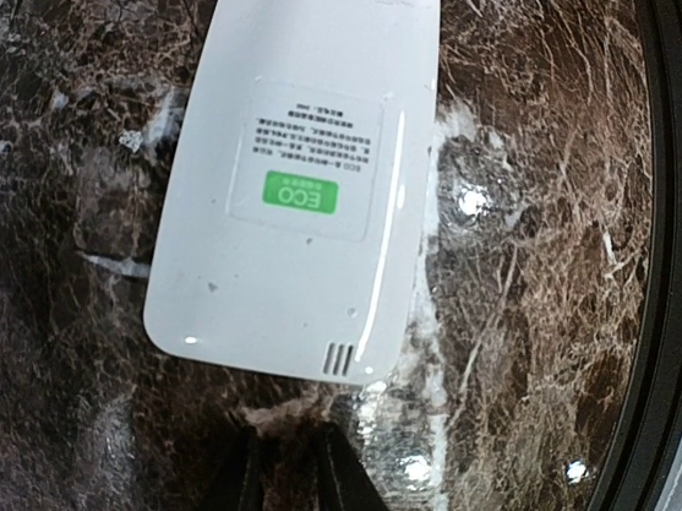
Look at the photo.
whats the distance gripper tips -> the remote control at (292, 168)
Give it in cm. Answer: 6.5cm.
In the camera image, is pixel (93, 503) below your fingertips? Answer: Yes.
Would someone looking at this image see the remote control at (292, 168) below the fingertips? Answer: No.
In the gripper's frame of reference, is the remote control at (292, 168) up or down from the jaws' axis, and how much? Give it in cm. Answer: 6.2cm up.
